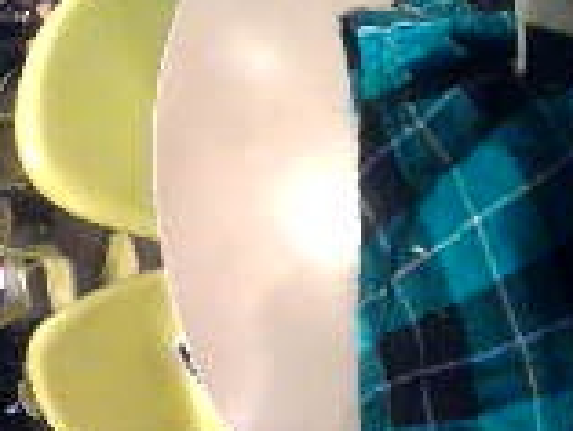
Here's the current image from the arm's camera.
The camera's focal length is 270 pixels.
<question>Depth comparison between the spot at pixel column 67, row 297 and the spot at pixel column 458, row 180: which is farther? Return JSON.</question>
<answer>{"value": "spot at pixel column 67, row 297"}</answer>
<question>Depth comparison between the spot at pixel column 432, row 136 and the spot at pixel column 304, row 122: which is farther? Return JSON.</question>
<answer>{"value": "spot at pixel column 304, row 122"}</answer>
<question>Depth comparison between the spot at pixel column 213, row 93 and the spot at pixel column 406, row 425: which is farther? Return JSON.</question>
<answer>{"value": "spot at pixel column 213, row 93"}</answer>
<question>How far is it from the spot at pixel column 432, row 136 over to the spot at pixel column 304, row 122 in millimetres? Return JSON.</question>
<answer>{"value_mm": 70}</answer>
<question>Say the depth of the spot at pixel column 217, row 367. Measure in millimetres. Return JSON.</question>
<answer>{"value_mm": 172}</answer>
